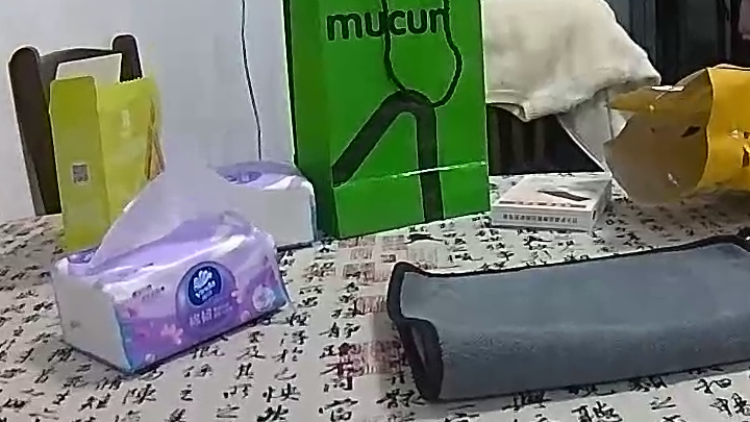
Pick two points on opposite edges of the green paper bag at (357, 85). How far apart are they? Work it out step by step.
Actual size ≈ 19.5 cm
Endpoints: (288, 89), (484, 80)
Apparent size = √((484 − 288)² + (89 − 80)²) = 196 px
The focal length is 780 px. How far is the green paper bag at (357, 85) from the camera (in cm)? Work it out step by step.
Distance = focal length × actual size / apparent size = 780 × 19.5 / 196 = 77.6 cm
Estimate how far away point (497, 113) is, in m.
1.65
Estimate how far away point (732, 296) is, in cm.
50.6
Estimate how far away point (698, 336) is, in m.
0.44
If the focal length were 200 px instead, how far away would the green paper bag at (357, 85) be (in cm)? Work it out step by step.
Distance = focal length × actual size / apparent size = 200 × 19.5 / 196 = 19.9 cm
